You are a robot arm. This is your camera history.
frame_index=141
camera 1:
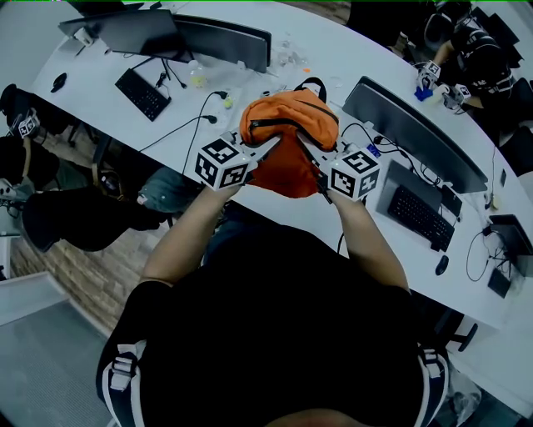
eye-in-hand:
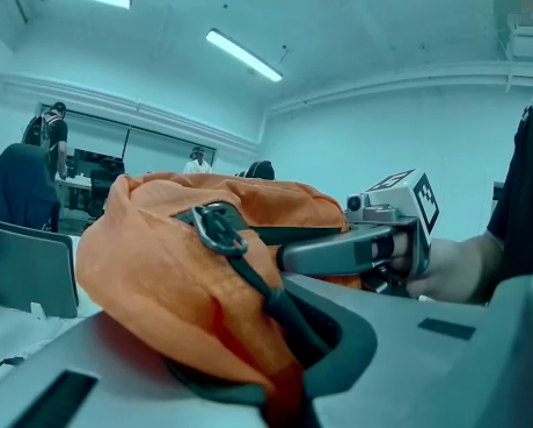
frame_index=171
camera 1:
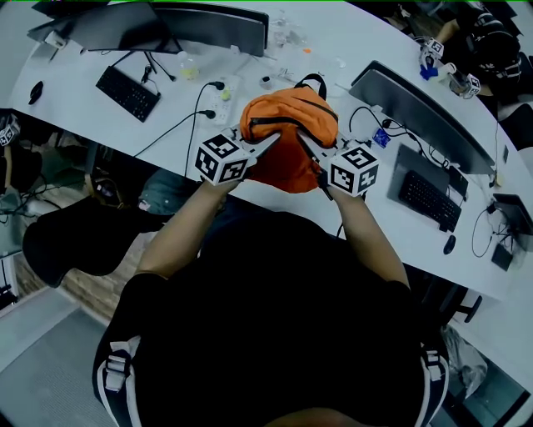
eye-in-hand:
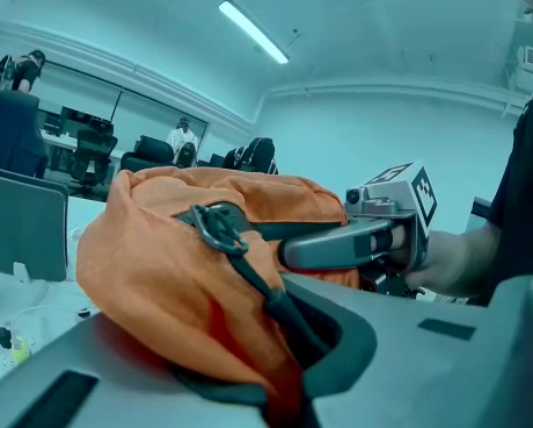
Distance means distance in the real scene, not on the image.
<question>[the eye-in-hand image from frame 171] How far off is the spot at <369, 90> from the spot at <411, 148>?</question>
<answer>About 3.4 feet apart.</answer>
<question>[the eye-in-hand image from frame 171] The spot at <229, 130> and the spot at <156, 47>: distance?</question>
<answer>My estimate is 6.8 feet.</answer>
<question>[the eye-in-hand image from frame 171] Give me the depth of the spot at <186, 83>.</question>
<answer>That's 7.2 feet.</answer>
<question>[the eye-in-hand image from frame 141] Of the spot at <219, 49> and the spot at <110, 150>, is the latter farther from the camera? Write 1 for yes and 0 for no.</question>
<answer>1</answer>
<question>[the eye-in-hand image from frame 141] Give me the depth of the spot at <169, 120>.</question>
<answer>8.1 feet.</answer>
